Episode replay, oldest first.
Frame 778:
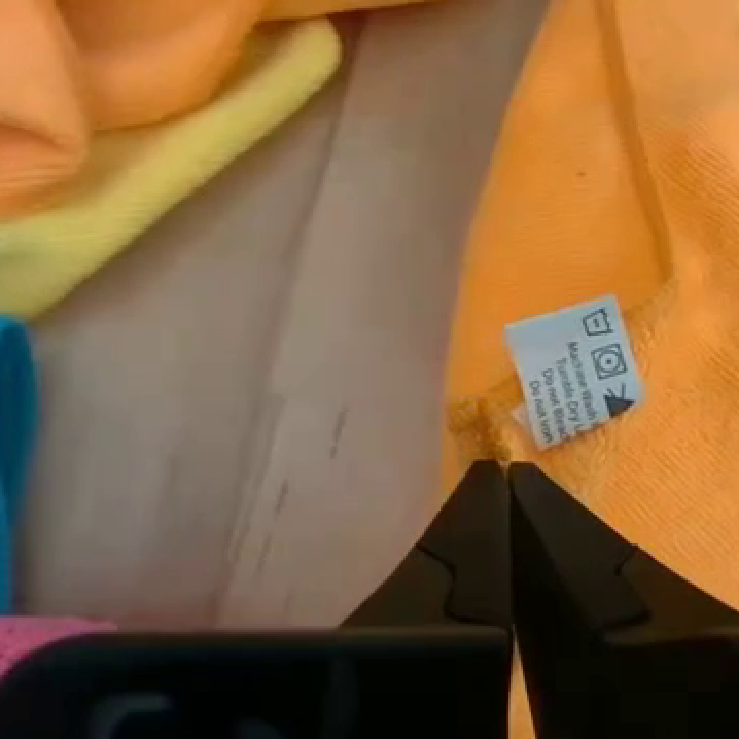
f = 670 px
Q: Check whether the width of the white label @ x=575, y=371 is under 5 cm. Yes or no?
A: Yes.
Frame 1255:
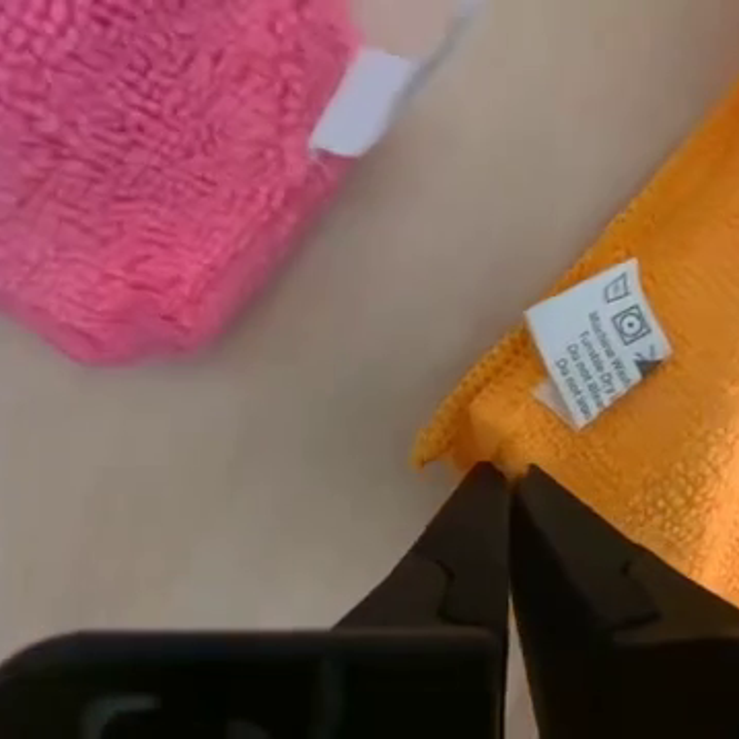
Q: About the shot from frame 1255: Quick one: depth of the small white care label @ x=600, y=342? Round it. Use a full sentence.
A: Seen from the camera, the small white care label @ x=600, y=342 lies at a depth of 11 cm.
